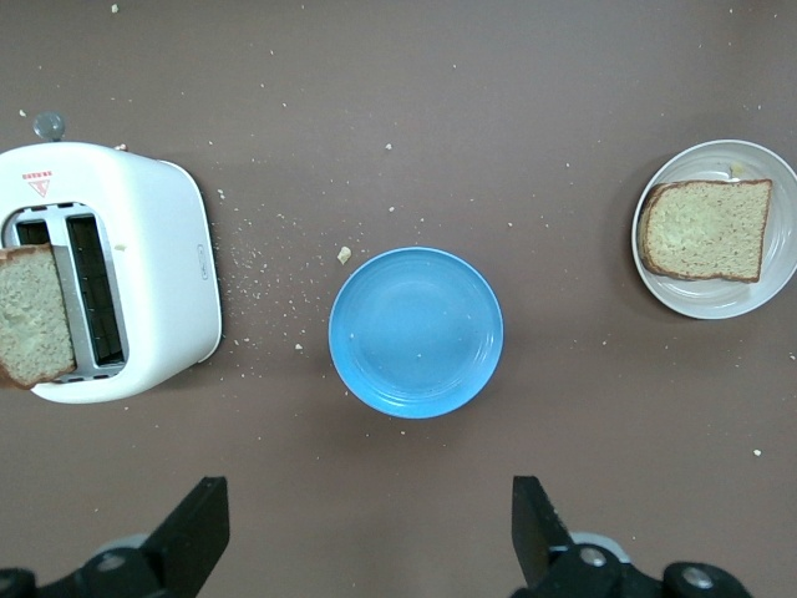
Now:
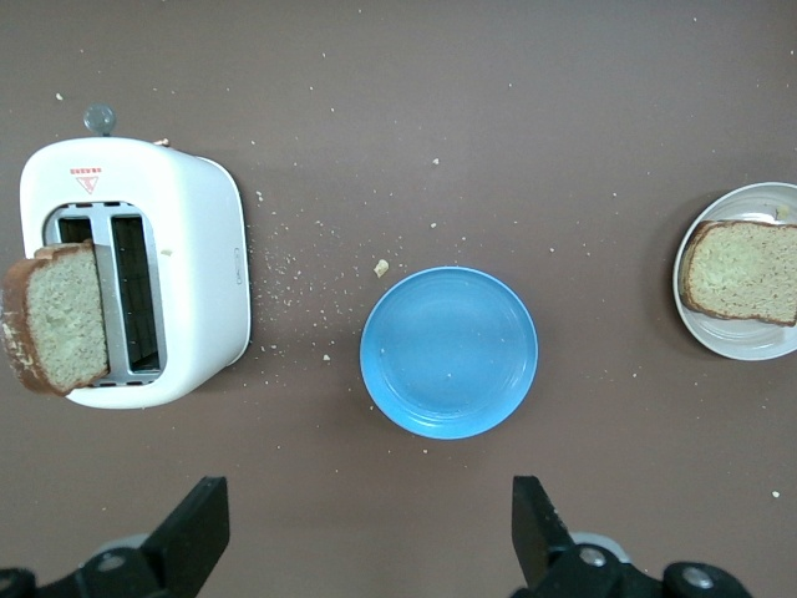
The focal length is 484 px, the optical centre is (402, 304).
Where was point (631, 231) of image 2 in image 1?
[588, 199]
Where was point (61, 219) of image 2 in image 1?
[19, 224]
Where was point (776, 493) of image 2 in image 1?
[757, 452]
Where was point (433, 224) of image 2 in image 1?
[392, 208]
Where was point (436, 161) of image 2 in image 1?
[389, 146]
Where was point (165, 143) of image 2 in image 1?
[122, 148]
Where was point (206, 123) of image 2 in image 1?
[164, 128]
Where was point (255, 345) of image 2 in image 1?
[229, 339]
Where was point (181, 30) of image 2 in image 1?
[133, 40]
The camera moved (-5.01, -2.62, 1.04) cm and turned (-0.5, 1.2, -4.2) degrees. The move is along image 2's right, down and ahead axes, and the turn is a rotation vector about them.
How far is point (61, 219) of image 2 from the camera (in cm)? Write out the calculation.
Match in image 1: (19, 224)
Lens distortion: small
With the camera's turn undone = (19, 224) rotated by (0.5, -1.2, 4.2) degrees = (9, 190)
Shift in x = 9 - 61 = -52 px
Pixels from centre = 9 - 402 = -393 px
Depth = (focal length × move right - pixels from centre × move ahead) / shift = (484 × (-5.01) - (-393) × 1.04) / (-52) = (-2424.84 - (-408.72)) / (-52) = -2016.12 / (-52) = 38.8 cm
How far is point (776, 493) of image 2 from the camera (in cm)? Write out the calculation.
Match in image 1: (757, 452)
Lens distortion: small
With the camera's turn undone = (757, 452) rotated by (0.5, -1.2, 4.2) degrees = (729, 470)
Shift in x = 729 - 776 = -47 px
Pixels from centre = 729 - 402 = 327 px
Depth = (focal length × move right - pixels from centre × move ahead) / shift = (484 × (-5.01) - 327 × 1.04) / (-47) = (-2424.84 - 340.08) / (-47) = -2764.92 / (-47) = 58.8 cm
